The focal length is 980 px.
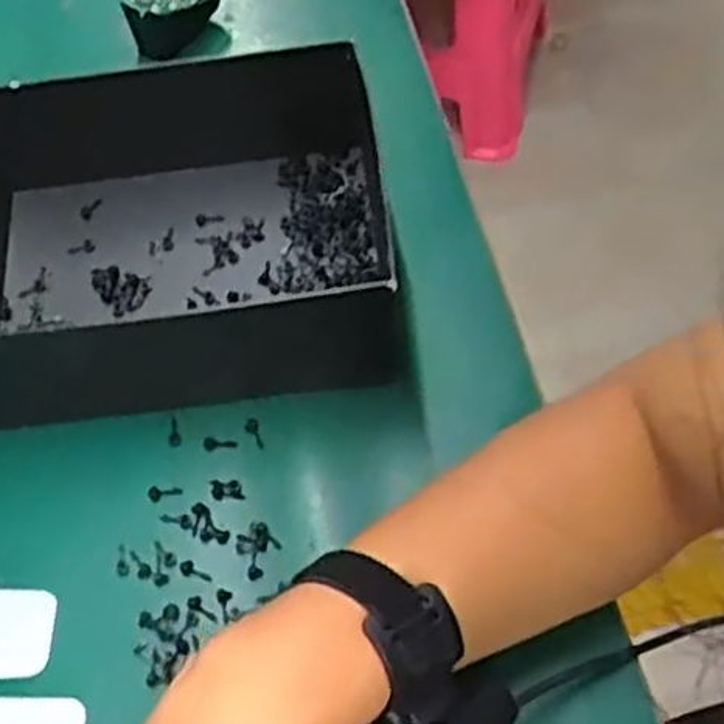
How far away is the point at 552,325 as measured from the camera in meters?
1.563

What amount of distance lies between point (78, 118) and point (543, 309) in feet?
3.526

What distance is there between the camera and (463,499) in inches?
15.97

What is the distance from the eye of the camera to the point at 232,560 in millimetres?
483

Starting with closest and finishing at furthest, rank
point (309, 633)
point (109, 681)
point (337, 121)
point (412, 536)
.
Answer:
1. point (309, 633)
2. point (412, 536)
3. point (109, 681)
4. point (337, 121)

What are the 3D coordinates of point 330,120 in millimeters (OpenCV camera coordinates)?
(-20, -147, 604)

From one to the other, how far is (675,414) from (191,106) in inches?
13.36

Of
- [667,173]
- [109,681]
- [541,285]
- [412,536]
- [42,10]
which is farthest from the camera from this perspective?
[667,173]

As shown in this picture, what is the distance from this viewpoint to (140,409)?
526mm

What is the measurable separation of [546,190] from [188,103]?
1.063m

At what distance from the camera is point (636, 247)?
5.441ft

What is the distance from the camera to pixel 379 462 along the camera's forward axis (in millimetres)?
507

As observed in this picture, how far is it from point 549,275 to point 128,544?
1180 mm

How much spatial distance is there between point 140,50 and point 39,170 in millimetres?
133

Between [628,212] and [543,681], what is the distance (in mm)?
1361

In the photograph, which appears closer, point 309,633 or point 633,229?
point 309,633

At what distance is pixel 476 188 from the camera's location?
1.492m

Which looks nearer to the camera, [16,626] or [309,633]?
[309,633]

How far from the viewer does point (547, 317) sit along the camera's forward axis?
1.562 metres

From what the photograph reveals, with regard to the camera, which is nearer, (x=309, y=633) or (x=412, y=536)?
(x=309, y=633)

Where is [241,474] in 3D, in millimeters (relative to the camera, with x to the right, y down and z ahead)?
(-63, 59, 508)

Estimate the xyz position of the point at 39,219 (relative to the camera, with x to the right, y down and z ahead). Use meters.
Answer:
(-0.199, -0.088, 0.604)

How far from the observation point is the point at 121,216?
23.98 inches
